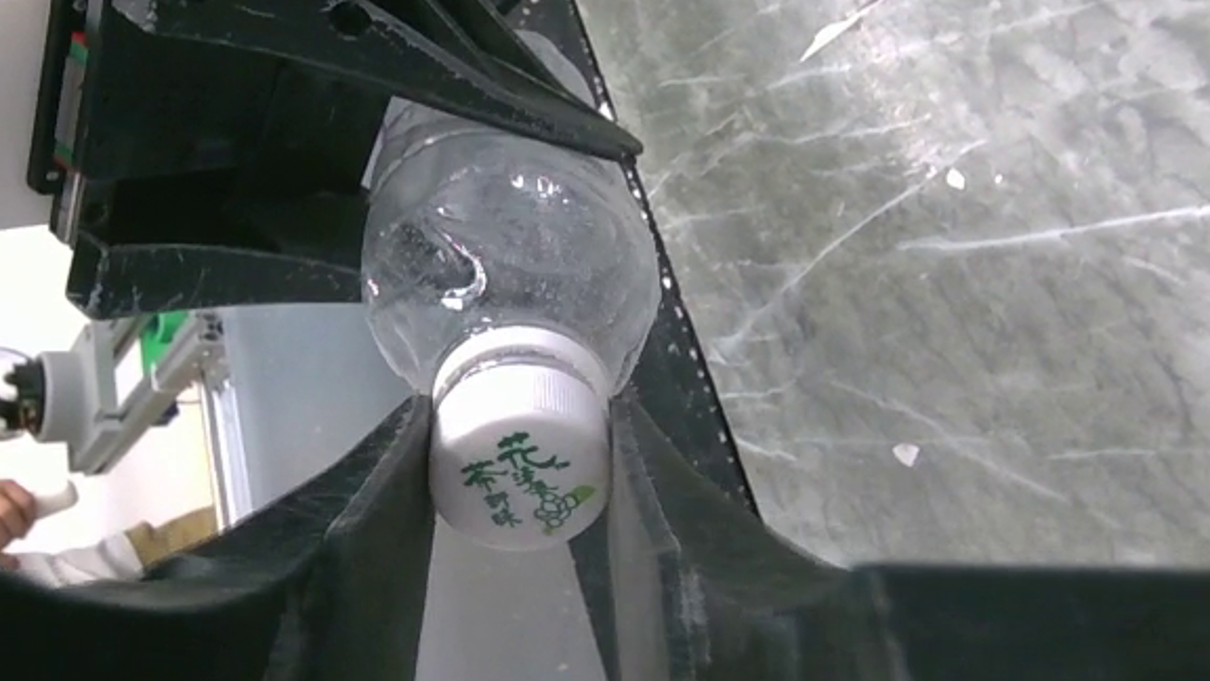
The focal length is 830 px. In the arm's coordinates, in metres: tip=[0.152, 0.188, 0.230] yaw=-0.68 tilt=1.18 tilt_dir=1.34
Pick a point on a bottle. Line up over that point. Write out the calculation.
Bottle: pixel (507, 265)
Where the gripper would land: (979, 409)
Gap right in the image: about -0.010 m
Gap up in the image: about 0.029 m
Image right, in the arm's axes = (cos(yaw), sin(yaw)) = (cos(-0.68), sin(-0.68)) = (0.778, -0.629)
Image up, in the arm's axes = (-sin(yaw), cos(yaw)) = (0.629, 0.778)
Move = gap right * image right + gap up * image up = -0.010 * (0.778, -0.629) + 0.029 * (0.629, 0.778) = (0.010, 0.029) m
Target = tip + move = (0.152, 0.188) + (0.010, 0.029) = (0.162, 0.217) m
Distance to move = sqrt(0.010^2 + 0.029^2) = 0.031 m
Lined up before moving (within 0.02 m)? 0.031 >= 0.02, so no
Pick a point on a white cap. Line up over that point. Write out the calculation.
White cap: pixel (522, 452)
Where the gripper would land: (979, 409)
Gap right in the image: about 0.012 m (measured parallel to the ground, though from here the point appears left of the landing spot)
Gap up in the image: about -0.006 m
Image right, in the arm's axes = (cos(yaw), sin(yaw)) = (cos(-0.68), sin(-0.68)) = (0.778, -0.629)
Image up, in the arm's axes = (-sin(yaw), cos(yaw)) = (0.629, 0.778)
Move = gap right * image right + gap up * image up = 0.012 * (0.778, -0.629) + (-0.006) * (0.629, 0.778) = (0.006, -0.012) m
Target = tip + move = (0.152, 0.188) + (0.006, -0.012) = (0.158, 0.176) m
Distance to move = sqrt(0.006^2 + (-0.012)^2) = 0.013 m
Lined up before moving (within 0.02 m)? 0.013 < 0.02, so yes
